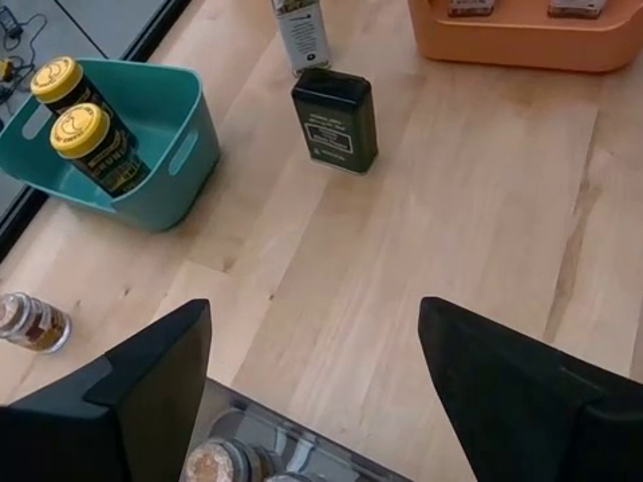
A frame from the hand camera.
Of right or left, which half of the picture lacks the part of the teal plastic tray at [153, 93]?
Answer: Right
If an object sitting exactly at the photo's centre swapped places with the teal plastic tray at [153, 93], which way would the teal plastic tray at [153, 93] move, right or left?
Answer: Right
